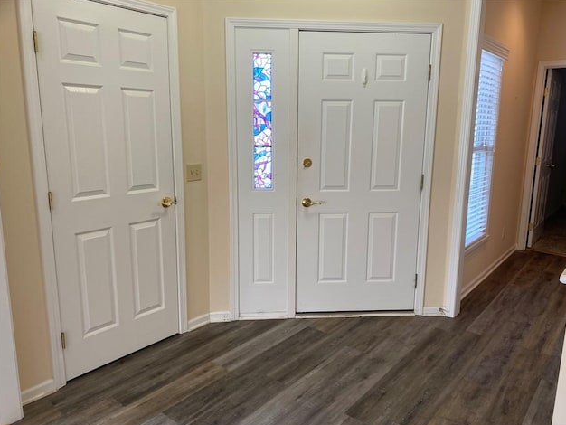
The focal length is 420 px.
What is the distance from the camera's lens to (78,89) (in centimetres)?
218

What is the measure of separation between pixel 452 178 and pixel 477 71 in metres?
0.75

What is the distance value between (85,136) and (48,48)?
44cm

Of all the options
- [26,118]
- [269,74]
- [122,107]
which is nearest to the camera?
[26,118]

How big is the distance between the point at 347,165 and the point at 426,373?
4.70 feet

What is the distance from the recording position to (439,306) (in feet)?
10.6

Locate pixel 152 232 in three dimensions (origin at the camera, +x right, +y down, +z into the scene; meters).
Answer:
(-0.82, 0.13, 2.63)

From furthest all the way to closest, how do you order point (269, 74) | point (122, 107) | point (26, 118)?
point (269, 74) > point (122, 107) > point (26, 118)

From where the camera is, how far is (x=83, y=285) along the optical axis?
2.33 metres

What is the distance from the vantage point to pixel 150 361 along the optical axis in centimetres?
258

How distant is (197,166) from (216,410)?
59.0 inches

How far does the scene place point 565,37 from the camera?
14.2 feet

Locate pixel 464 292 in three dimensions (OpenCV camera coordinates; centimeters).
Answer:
(156, 69, 360)

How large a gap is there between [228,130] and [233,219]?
61cm

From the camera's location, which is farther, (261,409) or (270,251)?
(270,251)

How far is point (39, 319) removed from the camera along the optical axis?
2.16m

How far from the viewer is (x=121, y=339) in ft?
8.44

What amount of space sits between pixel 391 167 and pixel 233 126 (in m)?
1.15

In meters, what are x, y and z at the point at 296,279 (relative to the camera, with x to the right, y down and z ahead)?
(0.10, 0.50, 3.10)

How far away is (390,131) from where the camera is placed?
9.64ft

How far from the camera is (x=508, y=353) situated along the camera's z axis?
2.71m

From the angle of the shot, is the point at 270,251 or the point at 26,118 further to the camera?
the point at 270,251

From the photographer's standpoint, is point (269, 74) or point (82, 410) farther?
point (269, 74)
